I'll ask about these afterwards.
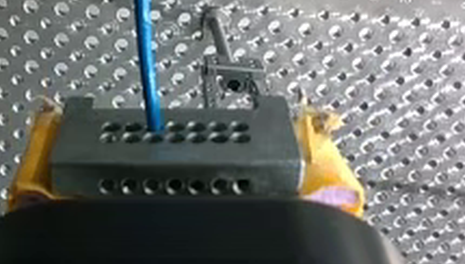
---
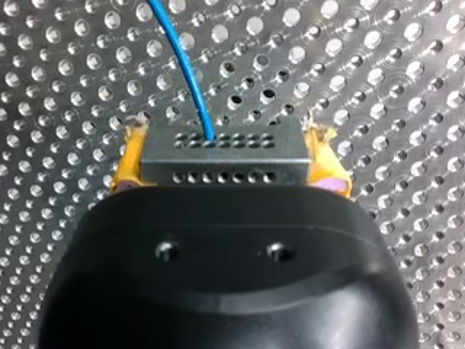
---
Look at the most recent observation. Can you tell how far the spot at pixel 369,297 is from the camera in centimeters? About 7.4 cm
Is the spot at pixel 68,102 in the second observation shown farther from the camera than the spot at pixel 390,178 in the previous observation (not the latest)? No
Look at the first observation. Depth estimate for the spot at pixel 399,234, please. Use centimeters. About 52.0 cm
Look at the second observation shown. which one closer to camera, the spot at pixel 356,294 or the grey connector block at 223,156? The spot at pixel 356,294
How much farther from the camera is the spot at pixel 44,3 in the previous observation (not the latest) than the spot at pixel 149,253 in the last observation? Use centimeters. 34.0 cm
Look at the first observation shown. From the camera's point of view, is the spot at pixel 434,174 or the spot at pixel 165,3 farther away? The spot at pixel 434,174
